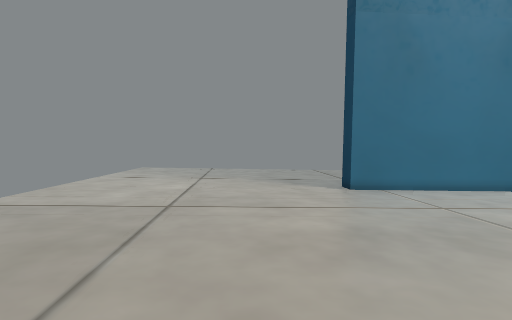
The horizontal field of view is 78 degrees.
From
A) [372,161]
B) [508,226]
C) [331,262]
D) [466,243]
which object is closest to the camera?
[331,262]

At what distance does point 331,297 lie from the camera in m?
0.27

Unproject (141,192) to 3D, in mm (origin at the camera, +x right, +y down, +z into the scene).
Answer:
(-309, 88, 856)

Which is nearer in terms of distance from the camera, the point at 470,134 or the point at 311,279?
the point at 311,279

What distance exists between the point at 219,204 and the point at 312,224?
0.797ft

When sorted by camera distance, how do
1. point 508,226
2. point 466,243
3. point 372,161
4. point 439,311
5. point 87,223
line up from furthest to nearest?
point 372,161, point 508,226, point 87,223, point 466,243, point 439,311

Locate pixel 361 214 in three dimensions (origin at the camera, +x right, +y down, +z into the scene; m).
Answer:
(0.206, 0.106, 0.620)

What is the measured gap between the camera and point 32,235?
437mm

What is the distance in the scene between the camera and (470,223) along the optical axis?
0.56m

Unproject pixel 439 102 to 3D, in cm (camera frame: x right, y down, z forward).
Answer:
(57.8, -18.1, 100.1)

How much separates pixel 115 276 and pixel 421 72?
40.31 inches

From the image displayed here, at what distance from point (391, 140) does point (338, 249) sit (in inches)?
27.49

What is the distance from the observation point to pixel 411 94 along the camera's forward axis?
0.99m

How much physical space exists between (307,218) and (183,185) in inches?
21.91

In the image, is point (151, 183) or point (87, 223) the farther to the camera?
point (151, 183)

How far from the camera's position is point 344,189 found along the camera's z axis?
1.00 meters

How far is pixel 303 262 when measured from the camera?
13.91 inches

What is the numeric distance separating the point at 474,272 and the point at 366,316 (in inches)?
6.78

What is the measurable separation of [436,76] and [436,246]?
2.498ft

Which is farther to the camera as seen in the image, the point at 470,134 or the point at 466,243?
the point at 470,134

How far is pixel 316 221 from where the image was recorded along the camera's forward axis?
21.79 inches

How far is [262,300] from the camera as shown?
0.26 m

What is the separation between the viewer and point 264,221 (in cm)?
54.6
